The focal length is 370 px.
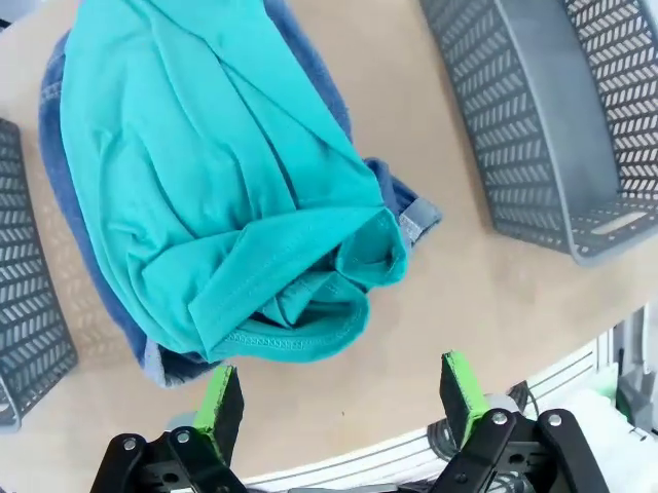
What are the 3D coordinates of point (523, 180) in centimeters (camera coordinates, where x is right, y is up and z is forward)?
(15.2, 5.3, 25.8)

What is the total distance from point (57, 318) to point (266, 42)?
0.323 meters

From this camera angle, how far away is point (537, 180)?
0.785 feet

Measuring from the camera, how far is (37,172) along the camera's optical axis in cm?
29.3

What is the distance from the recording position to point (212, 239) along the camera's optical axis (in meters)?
0.188

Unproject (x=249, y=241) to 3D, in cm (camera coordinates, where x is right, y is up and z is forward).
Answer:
(-3.8, 0.3, 17.9)

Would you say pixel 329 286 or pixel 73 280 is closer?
pixel 329 286

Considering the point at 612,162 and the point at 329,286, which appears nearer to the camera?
the point at 329,286

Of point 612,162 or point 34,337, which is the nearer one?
point 34,337

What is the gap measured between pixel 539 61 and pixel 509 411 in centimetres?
38.7

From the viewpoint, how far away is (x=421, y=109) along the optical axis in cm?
32.3

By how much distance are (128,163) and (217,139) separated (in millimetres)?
61

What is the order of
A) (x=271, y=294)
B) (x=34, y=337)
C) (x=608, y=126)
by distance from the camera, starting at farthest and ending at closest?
(x=608, y=126), (x=34, y=337), (x=271, y=294)

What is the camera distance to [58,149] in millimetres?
206

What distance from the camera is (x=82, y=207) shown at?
20.4 cm

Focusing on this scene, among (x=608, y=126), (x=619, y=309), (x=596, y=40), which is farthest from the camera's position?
(x=619, y=309)

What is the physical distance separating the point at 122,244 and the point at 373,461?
502mm

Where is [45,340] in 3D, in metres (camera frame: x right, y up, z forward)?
(-0.265, -0.087, 0.269)

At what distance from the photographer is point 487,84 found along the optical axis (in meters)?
0.260

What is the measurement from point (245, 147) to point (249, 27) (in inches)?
2.98

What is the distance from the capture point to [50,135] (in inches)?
8.09

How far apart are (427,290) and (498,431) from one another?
263 millimetres

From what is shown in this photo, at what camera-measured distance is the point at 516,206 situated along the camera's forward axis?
28.4cm
